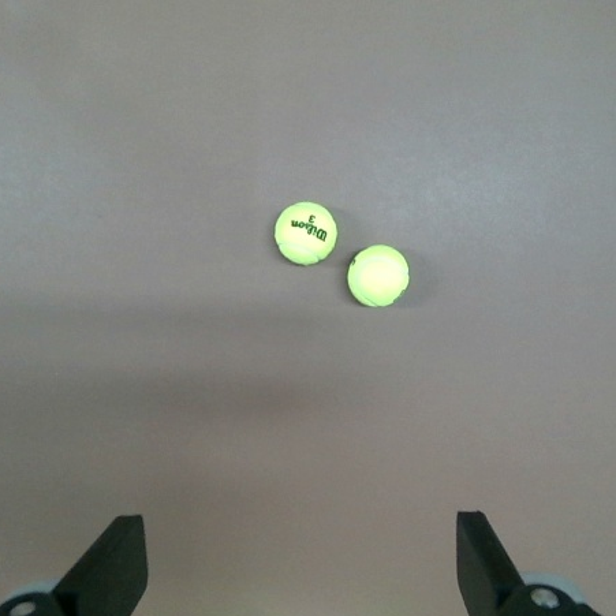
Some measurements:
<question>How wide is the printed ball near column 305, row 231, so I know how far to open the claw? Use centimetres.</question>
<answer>6.9</answer>
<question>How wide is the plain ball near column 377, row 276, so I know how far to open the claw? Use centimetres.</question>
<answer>6.6</answer>
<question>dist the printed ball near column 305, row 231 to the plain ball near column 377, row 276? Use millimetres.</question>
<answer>90</answer>
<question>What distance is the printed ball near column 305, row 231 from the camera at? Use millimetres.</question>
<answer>559</answer>
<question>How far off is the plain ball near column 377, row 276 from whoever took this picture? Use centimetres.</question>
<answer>56.2</answer>
